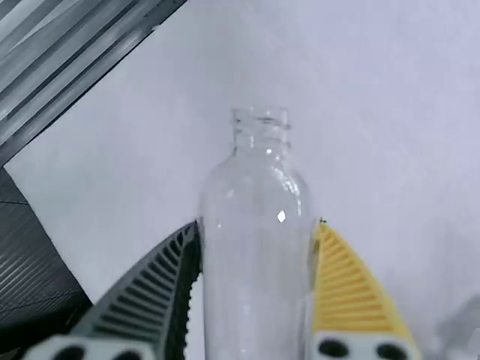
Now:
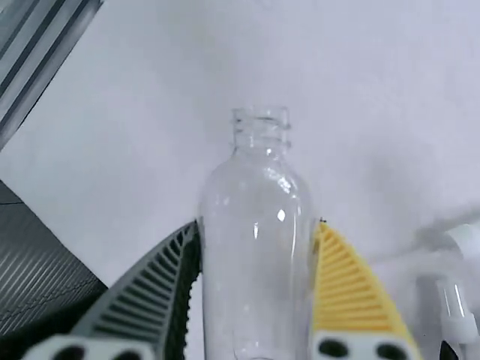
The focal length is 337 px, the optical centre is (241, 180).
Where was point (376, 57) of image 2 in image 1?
[412, 128]
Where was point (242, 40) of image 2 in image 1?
[283, 89]
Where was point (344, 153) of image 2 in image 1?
[369, 215]
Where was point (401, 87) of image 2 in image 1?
[434, 161]
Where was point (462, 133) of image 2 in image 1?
out of view
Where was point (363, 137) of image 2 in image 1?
[390, 203]
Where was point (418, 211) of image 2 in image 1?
[437, 289]
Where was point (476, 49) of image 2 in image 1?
out of view
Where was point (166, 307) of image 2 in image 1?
on the gripper
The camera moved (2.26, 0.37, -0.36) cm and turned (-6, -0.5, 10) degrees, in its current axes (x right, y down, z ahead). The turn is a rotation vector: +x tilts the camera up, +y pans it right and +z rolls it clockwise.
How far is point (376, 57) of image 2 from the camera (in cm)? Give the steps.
Same point in image 1: (412, 128)
Lens distortion: small
Corrected for the turn = (412, 128) rotated by (6, 0.5, -10) degrees = (405, 61)
Parallax in x = 405 − 376 = 29 px
Pixels from centre = 405 − 241 = 164 px
Depth = (focal length × move right − pixels from centre × move ahead) / parallax = (337 × 2.26 − 164 × (-0.36)) / 29 = (761.62 − (-59.04)) / 29 = 820.66 / 29 = 28.3 cm
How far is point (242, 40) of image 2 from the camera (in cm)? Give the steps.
Same point in image 1: (283, 89)
Lens distortion: small
Corrected for the turn = (283, 89) rotated by (6, 0.5, -10) degrees = (267, 43)
Parallax in x = 267 − 242 = 25 px
Pixels from centre = 267 − 241 = 26 px
Depth = (focal length × move right − pixels from centre × move ahead) / parallax = (337 × 2.26 − 26 × (-0.36)) / 25 = (761.62 − (-9.36)) / 25 = 770.98 / 25 = 30.8 cm
